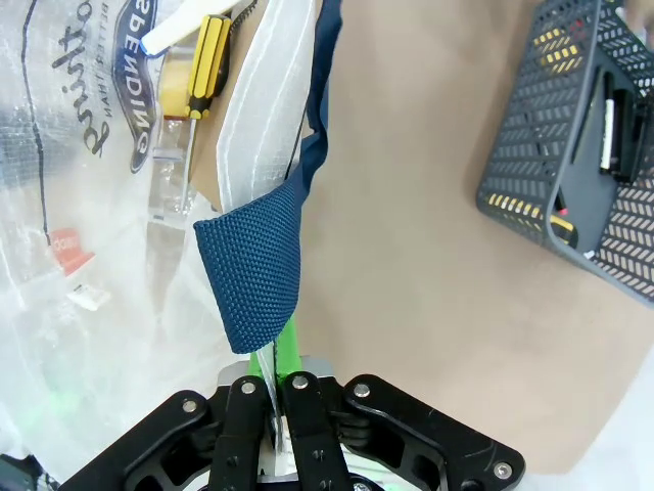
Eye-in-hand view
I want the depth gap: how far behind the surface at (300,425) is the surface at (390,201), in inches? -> Close to 10.9 in.
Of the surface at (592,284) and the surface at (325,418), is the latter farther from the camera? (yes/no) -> No.
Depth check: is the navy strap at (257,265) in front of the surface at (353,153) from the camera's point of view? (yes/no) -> Yes.
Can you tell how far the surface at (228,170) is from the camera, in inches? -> 3.7 in or so.
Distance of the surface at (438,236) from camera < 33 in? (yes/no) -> Yes.
